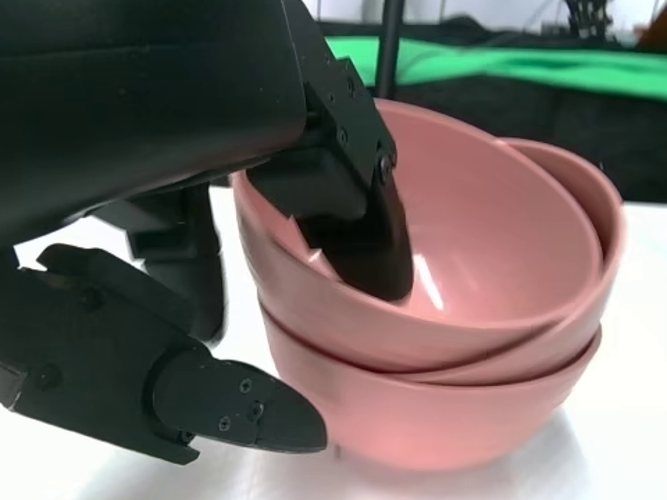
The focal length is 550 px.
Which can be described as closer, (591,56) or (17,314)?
(17,314)

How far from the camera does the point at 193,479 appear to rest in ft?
0.602

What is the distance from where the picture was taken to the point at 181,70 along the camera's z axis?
0.071m

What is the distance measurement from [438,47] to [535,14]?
1231 millimetres

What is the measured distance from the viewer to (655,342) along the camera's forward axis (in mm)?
295

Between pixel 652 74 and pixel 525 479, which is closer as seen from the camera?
pixel 525 479

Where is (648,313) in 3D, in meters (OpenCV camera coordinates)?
(0.185, 0.037, 0.326)

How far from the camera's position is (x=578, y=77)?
71.5 centimetres

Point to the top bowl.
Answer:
[475, 245]

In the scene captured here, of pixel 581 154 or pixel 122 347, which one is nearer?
pixel 122 347

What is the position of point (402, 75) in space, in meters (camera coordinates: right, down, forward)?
(0.086, -0.220, 0.713)

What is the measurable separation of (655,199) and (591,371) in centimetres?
57.3

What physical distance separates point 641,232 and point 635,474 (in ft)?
1.022

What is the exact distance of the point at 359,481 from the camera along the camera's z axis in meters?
0.190

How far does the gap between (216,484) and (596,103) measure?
69.7 centimetres

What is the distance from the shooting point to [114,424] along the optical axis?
0.094 m

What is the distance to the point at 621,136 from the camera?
0.718 m

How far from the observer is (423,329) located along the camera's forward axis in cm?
12.4
